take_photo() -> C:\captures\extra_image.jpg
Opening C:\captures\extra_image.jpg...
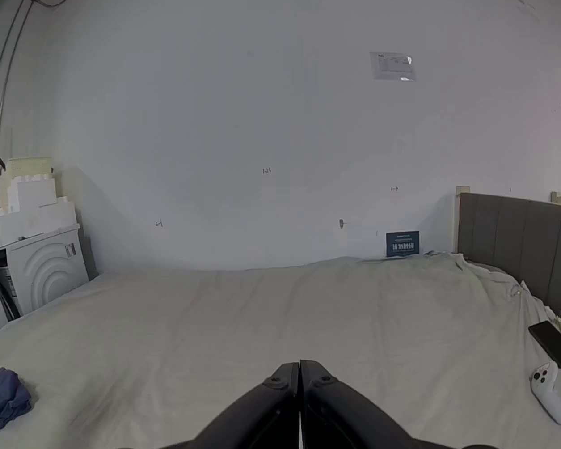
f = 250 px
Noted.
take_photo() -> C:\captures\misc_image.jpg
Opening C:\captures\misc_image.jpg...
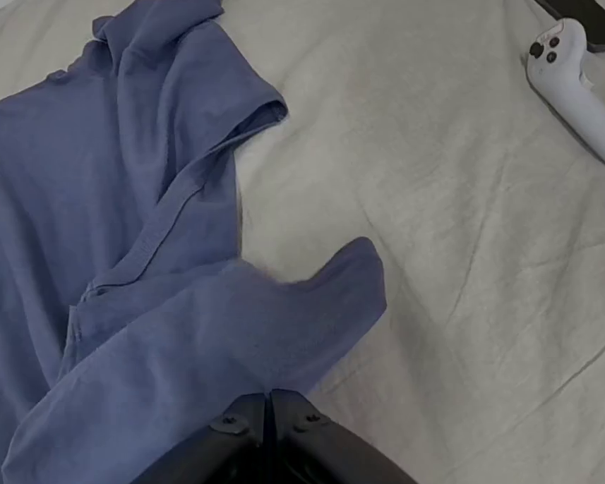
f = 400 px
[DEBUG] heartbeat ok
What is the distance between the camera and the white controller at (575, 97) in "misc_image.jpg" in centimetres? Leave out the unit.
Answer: 25
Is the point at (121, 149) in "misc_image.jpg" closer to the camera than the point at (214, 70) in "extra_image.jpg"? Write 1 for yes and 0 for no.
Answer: 1
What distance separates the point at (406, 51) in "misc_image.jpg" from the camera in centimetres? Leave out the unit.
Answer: 32
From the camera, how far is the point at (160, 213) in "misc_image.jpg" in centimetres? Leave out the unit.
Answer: 23
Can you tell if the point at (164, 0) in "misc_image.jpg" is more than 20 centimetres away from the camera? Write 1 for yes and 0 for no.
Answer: 1
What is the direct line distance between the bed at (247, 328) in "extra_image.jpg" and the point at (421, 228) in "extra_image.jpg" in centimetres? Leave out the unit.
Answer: 98
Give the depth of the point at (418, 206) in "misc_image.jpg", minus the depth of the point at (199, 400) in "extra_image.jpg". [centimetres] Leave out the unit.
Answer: -15
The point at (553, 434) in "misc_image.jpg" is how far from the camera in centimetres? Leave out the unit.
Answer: 16
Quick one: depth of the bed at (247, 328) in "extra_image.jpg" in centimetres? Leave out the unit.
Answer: 64
